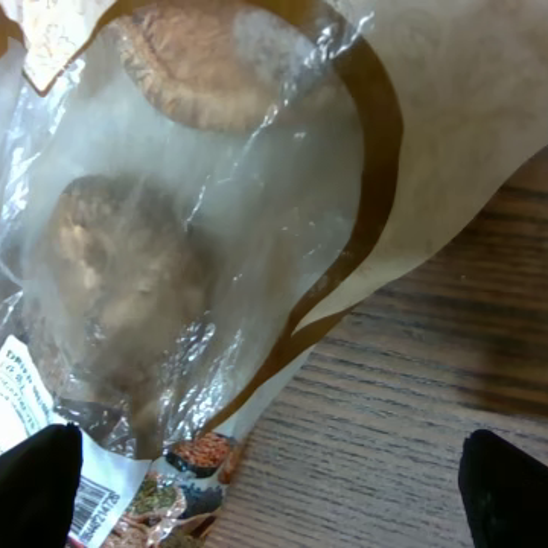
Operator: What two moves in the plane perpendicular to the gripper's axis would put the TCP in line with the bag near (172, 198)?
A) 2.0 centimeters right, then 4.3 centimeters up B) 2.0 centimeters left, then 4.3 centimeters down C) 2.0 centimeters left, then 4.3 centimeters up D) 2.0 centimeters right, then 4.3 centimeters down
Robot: C)
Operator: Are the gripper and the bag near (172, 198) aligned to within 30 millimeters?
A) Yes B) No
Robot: B)
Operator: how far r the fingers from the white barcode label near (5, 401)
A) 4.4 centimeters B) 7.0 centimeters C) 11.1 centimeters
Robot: B)
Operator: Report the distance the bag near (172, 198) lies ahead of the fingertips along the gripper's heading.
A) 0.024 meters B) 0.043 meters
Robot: A)
